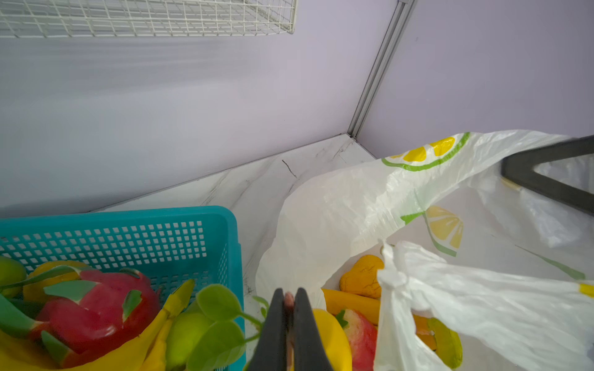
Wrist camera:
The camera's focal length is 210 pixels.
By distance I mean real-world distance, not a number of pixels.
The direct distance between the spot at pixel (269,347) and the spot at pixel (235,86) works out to 16.9 inches.
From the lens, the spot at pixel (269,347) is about 2.5 inches away.
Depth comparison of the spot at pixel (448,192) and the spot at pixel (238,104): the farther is the spot at pixel (238,104).
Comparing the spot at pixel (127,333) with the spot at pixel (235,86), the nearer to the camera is the spot at pixel (127,333).
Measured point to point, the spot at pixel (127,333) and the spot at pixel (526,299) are 12.9 inches apart.
